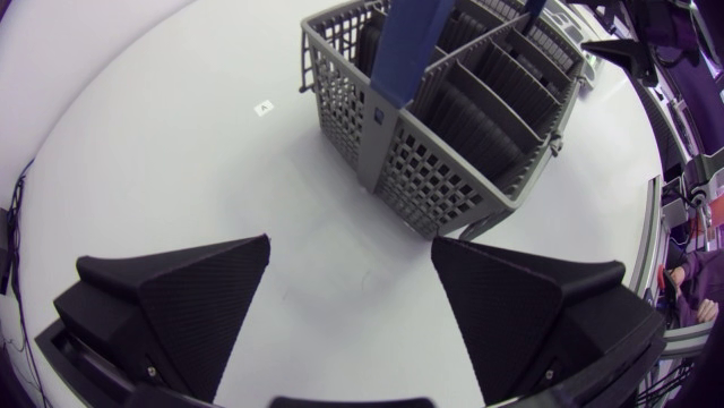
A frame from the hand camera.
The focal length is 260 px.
The nearer to the camera, of the surface at <355, 305> and the surface at <407, 35>, is the surface at <407, 35>.
distance from the surface at <355, 305> to the surface at <335, 346> is roughly 1.5 inches
The range from the camera to the surface at <339, 186> is 8.6 inches.
As far as I can tell, the surface at <335, 346> is 6.7 inches from the camera.
The estimated distance from the surface at <196, 239> to the surface at <407, 35> is 8.7 inches.
From the lens, the surface at <385, 239> is about 8.0 inches away.
